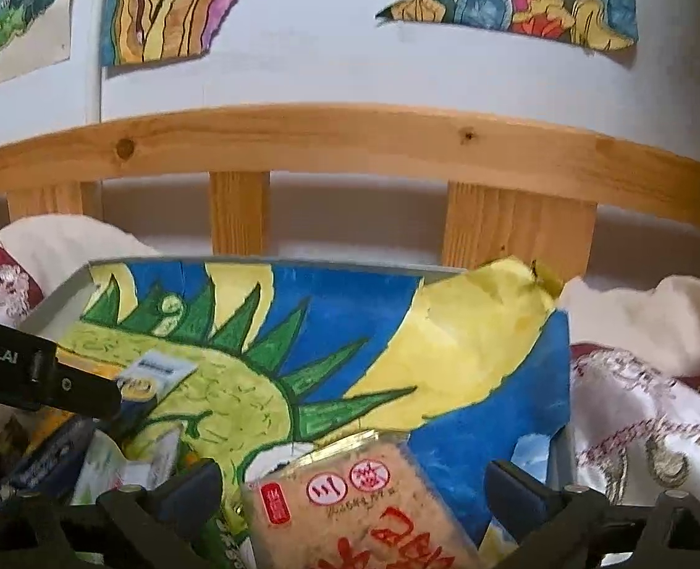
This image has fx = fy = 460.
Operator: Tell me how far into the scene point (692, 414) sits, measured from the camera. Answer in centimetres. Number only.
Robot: 15.9
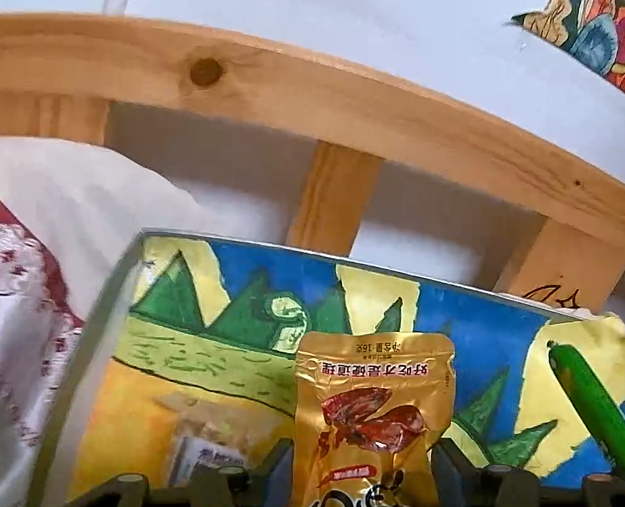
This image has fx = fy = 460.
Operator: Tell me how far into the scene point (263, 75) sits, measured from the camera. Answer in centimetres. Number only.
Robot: 26.5
